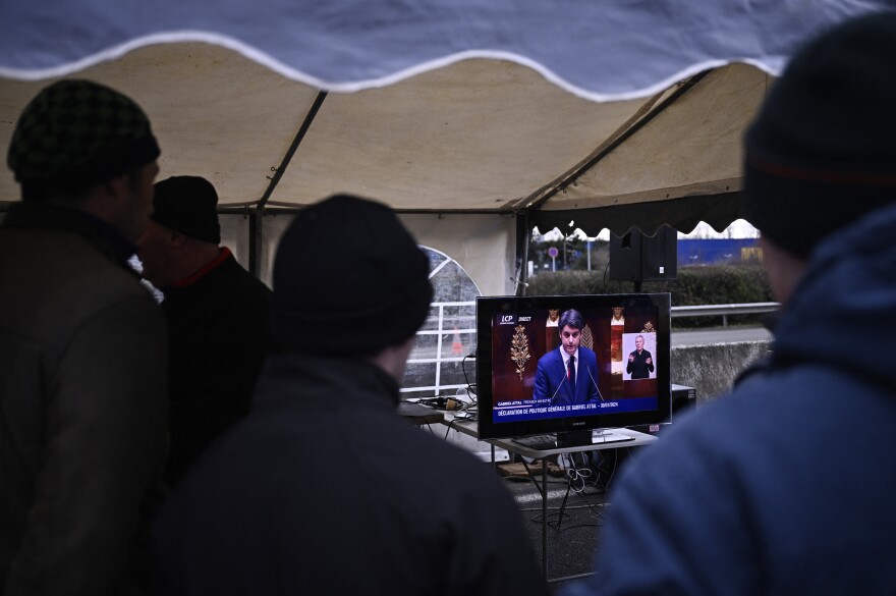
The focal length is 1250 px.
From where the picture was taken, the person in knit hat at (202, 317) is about 13.4ft away.
